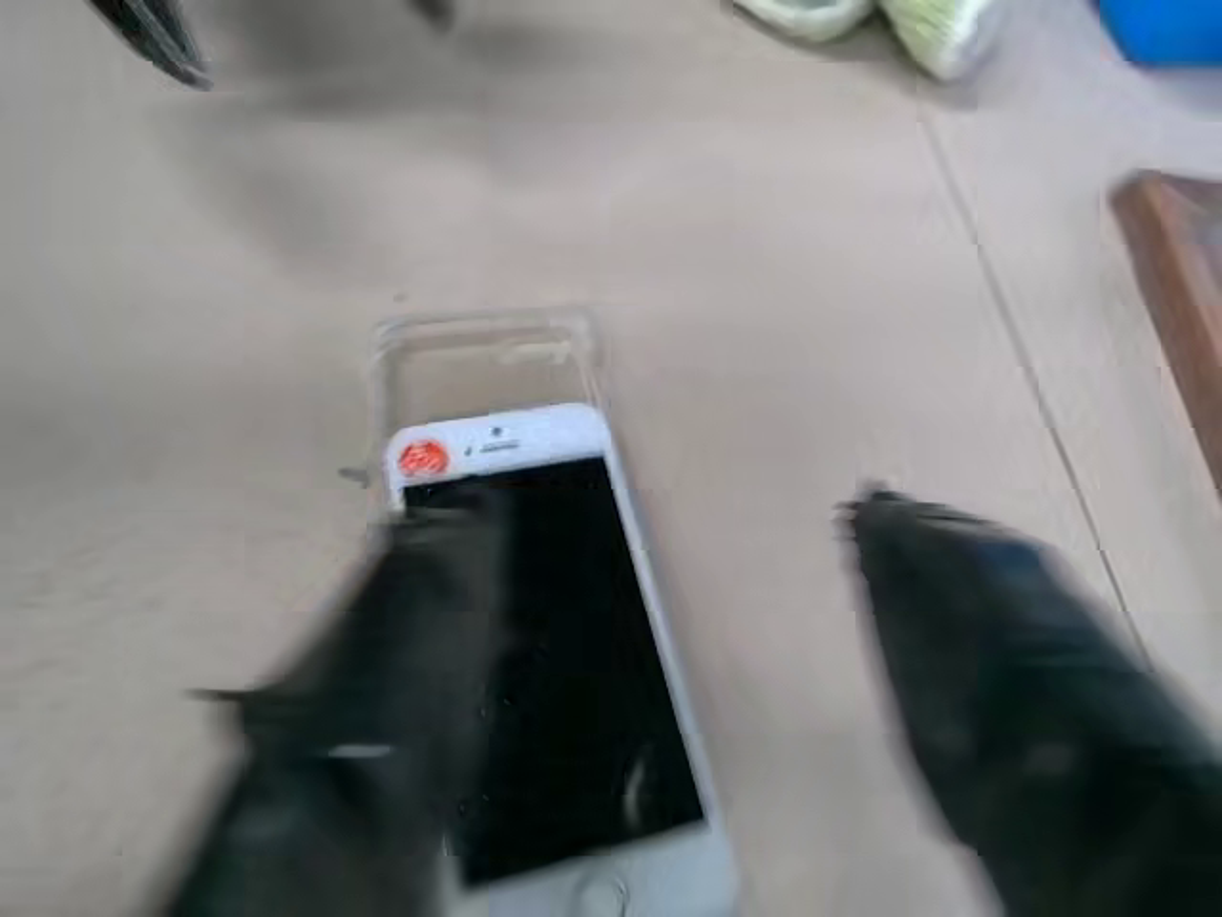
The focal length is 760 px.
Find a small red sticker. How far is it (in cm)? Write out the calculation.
Pixel: (426, 457)
Edge pixels: (399, 459), (447, 456)
Span in pixels = √((447 - 399)² + (459 - 456)²) = 48 px
True span ≈ 1.1 cm
Distance from the camera = focal length · true span / span in pixels = 760 · 1.1 / 48 = 17.4 cm
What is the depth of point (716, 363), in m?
0.206
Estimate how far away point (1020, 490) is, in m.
0.216
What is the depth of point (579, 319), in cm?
20.4
